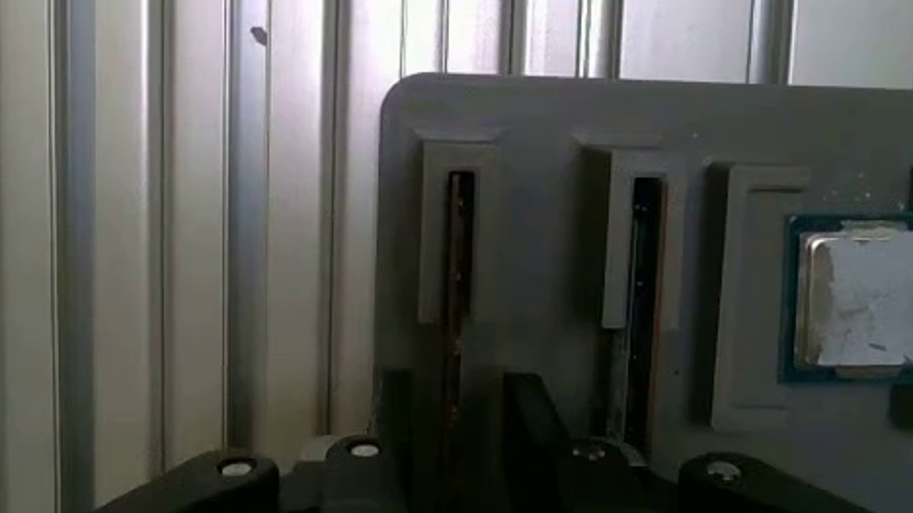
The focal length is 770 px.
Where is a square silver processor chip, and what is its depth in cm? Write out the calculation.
Position in the image: (873, 279)
Edges: (868, 376), (875, 222)
Size in the image = √((875 − 868)² + (376 − 222)²) = 154 px
Actual size ≈ 3.3 cm
Distance = focal length × actual size ÷ size in the image = 770 × 3.3 ÷ 154 = 16.5 cm
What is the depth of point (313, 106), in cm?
17.6
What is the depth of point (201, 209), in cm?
17.9
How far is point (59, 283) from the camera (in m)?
0.18
